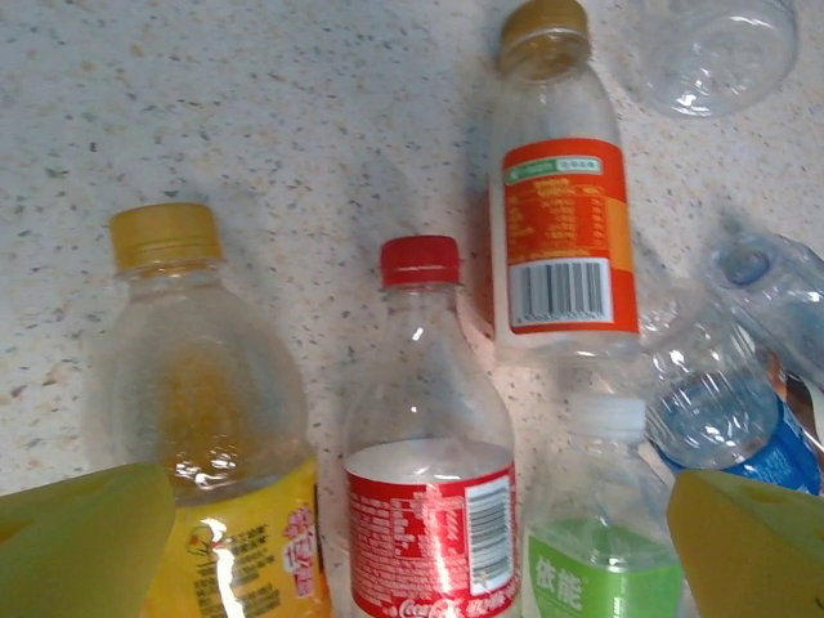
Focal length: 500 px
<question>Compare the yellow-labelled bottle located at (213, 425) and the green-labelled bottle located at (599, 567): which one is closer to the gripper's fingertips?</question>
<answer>the yellow-labelled bottle</answer>
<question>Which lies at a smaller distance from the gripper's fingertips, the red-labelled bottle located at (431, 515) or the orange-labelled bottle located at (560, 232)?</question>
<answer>the red-labelled bottle</answer>
